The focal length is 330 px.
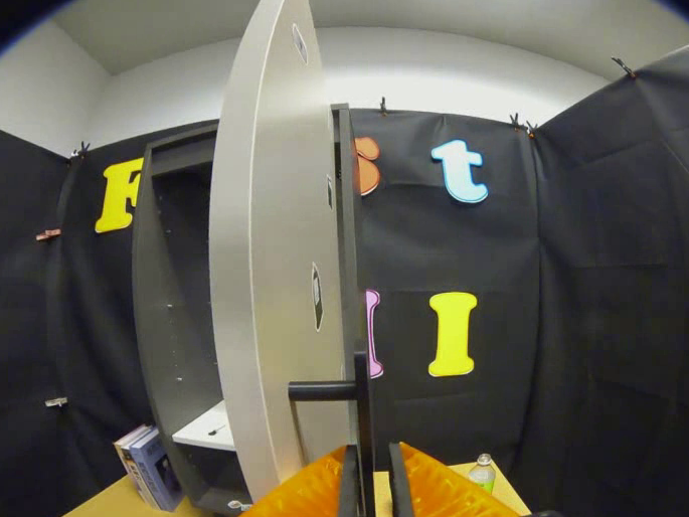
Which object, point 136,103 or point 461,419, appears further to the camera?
point 136,103

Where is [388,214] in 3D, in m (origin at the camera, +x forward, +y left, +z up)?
(0.968, -0.129, 0.151)

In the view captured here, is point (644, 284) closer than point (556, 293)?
Yes

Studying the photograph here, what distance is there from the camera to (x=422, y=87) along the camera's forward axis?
1.057m

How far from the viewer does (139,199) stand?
475mm

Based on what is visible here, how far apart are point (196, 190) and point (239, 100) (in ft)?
2.113

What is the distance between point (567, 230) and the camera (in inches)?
32.04

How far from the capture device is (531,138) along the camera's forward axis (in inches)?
37.52

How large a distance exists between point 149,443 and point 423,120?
1308 millimetres

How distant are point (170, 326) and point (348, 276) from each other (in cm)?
37.3

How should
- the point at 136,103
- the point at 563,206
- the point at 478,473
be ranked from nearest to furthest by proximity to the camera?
the point at 478,473, the point at 563,206, the point at 136,103

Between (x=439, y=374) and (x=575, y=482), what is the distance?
62.8 centimetres

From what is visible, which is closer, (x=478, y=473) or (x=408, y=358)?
(x=478, y=473)

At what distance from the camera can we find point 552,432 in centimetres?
74.5

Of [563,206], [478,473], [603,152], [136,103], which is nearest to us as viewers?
[478,473]

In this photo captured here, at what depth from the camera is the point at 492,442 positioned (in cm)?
87.3

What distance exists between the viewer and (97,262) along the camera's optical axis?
906 mm

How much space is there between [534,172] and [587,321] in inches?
23.01

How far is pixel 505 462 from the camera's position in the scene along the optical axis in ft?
2.816

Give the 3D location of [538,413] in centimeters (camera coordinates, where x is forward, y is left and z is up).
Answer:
(83.4, -64.2, -56.8)

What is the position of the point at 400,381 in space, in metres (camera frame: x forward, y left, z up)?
(0.915, -0.167, -0.422)

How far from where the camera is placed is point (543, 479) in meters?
0.704

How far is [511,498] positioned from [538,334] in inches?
23.90
